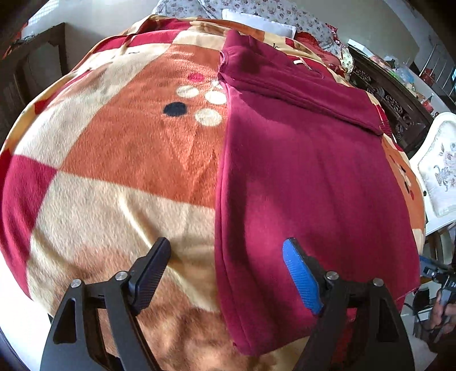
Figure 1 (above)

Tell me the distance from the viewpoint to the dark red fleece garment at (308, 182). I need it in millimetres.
160
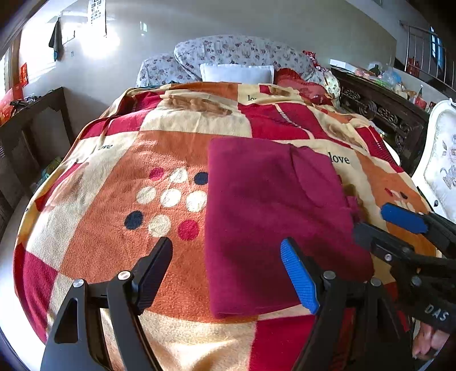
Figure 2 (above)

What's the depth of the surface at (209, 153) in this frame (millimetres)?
261
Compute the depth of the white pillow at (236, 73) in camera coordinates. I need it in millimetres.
761
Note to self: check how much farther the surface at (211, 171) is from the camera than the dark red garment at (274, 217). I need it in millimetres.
61
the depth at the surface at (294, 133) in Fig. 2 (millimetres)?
353
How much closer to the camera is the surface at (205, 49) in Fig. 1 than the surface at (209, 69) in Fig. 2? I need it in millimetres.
511
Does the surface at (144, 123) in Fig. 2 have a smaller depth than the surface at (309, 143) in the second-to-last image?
Nope.
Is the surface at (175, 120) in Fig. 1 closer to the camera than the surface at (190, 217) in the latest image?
Yep.
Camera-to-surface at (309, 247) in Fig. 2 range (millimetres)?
142
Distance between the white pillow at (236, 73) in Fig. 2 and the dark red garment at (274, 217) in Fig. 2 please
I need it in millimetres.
876
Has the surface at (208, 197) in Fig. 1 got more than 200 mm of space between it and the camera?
Nope.
